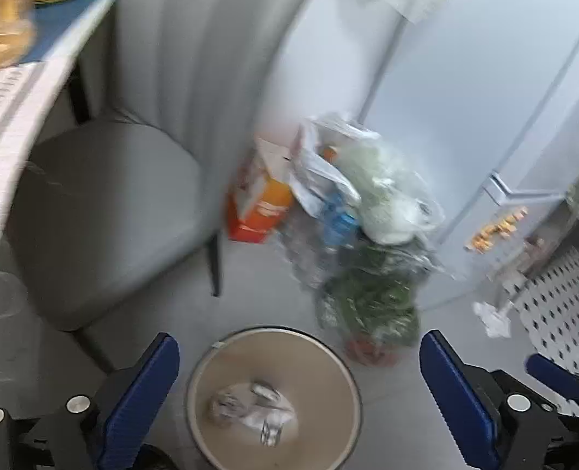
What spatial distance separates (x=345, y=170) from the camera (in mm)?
800

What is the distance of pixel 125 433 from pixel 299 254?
0.948 meters

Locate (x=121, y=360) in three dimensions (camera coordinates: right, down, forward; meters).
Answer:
(-0.439, 0.322, 0.749)

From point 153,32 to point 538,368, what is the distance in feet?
2.532

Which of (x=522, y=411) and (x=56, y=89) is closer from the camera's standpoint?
(x=522, y=411)

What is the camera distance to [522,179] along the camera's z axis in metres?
0.566

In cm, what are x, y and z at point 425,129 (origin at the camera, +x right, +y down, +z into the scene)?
(34.6, -27.3, 78.0)

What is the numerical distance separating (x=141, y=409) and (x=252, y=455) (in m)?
0.577

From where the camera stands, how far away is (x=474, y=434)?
0.065 meters

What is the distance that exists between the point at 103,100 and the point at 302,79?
1.762ft

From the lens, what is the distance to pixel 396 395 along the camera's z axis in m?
0.883

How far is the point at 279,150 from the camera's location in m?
1.012

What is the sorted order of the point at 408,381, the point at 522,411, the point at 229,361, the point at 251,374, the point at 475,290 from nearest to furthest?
the point at 522,411, the point at 229,361, the point at 251,374, the point at 408,381, the point at 475,290

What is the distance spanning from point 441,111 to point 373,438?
0.886 metres

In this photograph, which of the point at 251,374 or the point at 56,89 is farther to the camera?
the point at 251,374

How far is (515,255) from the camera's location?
1.114 metres

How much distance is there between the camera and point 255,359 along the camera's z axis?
1.798 feet

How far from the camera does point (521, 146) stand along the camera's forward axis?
542 mm

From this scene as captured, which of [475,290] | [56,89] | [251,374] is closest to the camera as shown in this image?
[56,89]

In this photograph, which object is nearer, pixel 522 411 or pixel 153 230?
pixel 522 411

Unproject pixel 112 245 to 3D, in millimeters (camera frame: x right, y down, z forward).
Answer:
(-276, 15, 472)

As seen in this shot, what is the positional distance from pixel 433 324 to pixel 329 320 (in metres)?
0.431

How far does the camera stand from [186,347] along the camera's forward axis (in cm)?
82.6
